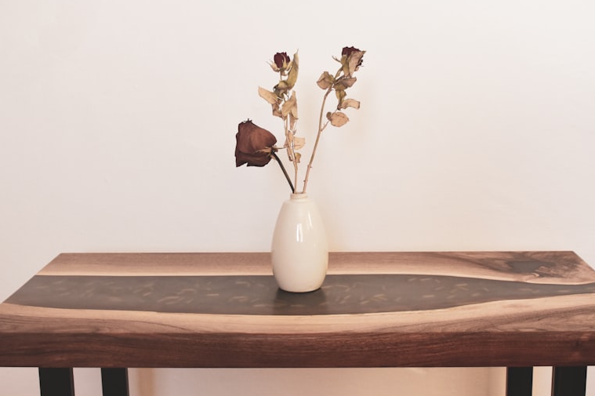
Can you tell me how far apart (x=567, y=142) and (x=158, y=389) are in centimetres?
116

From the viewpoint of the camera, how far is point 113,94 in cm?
159

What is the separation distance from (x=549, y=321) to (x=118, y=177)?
3.35 feet

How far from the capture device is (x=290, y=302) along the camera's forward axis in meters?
1.24

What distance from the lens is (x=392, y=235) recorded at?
162 cm

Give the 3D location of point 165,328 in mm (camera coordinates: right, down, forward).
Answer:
(-216, 214, 1118)

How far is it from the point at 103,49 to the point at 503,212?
1009mm

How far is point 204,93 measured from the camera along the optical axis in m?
1.58

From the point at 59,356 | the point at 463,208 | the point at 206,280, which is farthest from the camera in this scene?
the point at 463,208

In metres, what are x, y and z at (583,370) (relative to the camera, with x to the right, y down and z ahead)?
(0.48, 0.29, 1.13)

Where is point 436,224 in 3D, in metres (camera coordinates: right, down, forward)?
(0.33, 0.06, 1.61)

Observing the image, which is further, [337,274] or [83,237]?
[83,237]

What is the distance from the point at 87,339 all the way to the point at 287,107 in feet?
1.79

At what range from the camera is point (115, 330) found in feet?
3.64

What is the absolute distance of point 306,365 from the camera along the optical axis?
110cm

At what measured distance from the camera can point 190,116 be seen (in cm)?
159

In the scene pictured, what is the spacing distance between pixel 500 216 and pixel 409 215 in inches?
8.5

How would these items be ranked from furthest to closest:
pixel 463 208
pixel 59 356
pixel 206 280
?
pixel 463 208
pixel 206 280
pixel 59 356

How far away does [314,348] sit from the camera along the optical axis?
1.09 metres

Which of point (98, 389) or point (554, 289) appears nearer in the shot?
point (554, 289)

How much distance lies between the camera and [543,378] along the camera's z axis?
1650mm

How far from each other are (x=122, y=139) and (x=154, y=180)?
122 mm

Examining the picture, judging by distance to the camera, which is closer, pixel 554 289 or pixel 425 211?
pixel 554 289
